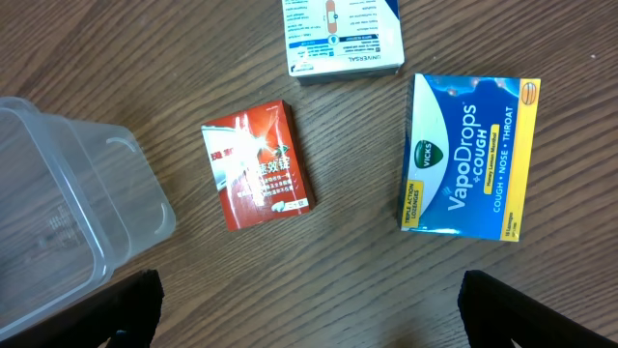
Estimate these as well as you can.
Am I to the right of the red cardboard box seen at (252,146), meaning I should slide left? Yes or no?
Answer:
yes
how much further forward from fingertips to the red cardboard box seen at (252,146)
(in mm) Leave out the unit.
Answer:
152
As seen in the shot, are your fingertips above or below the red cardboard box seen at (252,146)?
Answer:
below
